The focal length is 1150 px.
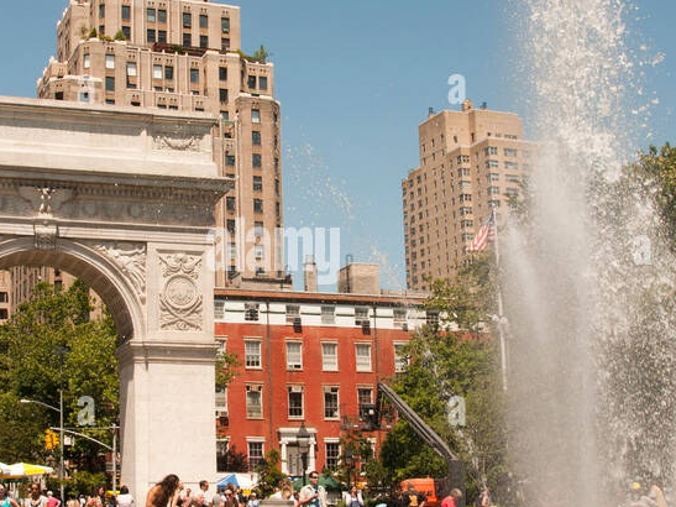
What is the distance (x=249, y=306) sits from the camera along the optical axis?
7091cm

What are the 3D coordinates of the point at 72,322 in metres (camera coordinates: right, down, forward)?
(-15.44, 3.98, 65.61)

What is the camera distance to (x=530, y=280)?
14.1 metres

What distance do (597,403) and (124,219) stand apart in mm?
24595

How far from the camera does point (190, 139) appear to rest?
3701cm

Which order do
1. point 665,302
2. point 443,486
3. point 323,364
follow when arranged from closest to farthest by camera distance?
point 665,302, point 443,486, point 323,364

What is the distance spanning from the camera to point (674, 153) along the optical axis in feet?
132

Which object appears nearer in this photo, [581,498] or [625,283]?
[581,498]

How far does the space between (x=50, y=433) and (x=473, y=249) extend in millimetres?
23812

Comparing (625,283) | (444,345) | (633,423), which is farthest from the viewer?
(444,345)

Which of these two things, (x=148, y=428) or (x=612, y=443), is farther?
(x=148, y=428)

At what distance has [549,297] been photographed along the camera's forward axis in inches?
541

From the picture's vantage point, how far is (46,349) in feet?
194

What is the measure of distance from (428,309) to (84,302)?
73.1 feet

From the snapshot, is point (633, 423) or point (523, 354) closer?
point (523, 354)

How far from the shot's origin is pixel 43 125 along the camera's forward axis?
117 feet

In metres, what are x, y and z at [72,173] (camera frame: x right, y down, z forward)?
(-8.04, -2.40, 34.38)

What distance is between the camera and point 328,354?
72166 millimetres

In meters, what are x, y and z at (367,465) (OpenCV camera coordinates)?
(1.56, 11.36, 61.02)

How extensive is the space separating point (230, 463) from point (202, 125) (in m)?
32.0

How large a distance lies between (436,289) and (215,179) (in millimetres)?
20477

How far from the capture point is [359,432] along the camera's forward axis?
2277 inches

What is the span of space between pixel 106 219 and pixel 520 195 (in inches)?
559
